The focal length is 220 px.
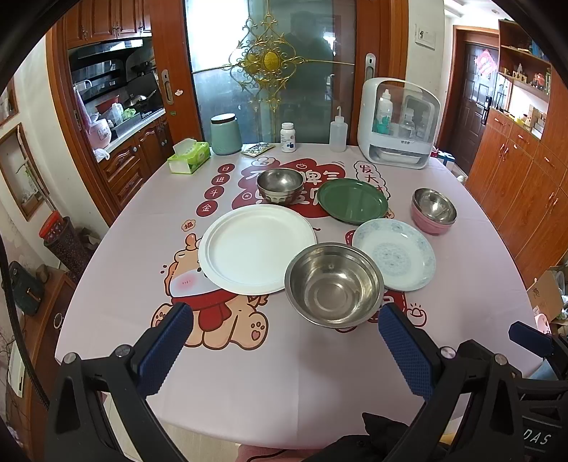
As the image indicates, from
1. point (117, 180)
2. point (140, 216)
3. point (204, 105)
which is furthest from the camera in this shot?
point (117, 180)

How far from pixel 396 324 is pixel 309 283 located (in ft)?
0.92

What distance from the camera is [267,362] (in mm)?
279

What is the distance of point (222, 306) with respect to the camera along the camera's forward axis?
345 millimetres

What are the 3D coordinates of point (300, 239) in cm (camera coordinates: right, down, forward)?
(3.3, 1.8, 44.6)

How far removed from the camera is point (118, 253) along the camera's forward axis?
43.2cm

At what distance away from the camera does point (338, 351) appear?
0.28 m

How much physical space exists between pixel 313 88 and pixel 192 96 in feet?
1.52

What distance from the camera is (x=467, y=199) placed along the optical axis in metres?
0.56

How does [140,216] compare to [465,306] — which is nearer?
[465,306]

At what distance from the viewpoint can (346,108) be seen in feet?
2.40

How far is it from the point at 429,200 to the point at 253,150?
590 mm

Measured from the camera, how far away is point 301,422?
0.695 ft

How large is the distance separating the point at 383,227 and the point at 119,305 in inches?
22.62

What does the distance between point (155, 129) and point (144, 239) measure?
166.6 centimetres

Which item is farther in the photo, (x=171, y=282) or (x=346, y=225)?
(x=346, y=225)

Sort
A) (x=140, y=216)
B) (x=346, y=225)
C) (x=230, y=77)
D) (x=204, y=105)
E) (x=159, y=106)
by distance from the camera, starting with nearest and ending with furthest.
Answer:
(x=346, y=225)
(x=140, y=216)
(x=230, y=77)
(x=204, y=105)
(x=159, y=106)

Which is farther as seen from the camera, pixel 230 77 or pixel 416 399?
pixel 230 77

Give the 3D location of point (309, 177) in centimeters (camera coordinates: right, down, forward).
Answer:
(7.4, -15.3, 62.1)

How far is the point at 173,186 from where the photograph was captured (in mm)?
626

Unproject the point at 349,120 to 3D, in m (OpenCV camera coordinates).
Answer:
(0.254, -0.432, 0.758)

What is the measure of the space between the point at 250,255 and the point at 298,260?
113 millimetres

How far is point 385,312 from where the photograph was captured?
3.93 inches
